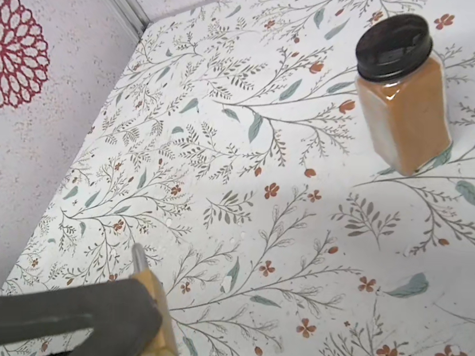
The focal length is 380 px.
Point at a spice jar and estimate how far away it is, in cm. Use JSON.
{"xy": [401, 81], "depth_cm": 24.5}
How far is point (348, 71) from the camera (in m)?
0.396
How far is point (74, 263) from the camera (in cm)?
51.3
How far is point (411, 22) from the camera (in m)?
0.242
